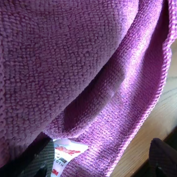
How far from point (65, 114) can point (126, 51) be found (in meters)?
0.057

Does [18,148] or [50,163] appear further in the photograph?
[50,163]

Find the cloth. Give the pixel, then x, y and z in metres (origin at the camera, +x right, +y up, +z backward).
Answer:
(89,73), at (0.000, 0.007, -0.079)

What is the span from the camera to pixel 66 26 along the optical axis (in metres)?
0.074

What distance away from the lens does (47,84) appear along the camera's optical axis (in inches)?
2.78

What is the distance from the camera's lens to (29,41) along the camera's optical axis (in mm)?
67

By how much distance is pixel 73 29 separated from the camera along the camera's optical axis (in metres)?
0.076

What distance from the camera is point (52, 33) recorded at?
0.072m

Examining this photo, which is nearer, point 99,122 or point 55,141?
point 55,141

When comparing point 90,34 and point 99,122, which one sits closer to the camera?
point 90,34

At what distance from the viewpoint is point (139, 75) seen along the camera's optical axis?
0.132 m

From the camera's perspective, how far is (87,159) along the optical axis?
0.123m

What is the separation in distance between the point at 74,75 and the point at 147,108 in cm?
8.8

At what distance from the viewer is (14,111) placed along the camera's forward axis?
0.064 metres

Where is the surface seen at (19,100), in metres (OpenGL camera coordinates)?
(-0.027, -0.005, -0.065)

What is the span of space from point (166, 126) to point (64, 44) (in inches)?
10.77

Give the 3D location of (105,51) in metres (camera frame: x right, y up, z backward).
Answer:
(0.009, 0.019, -0.084)
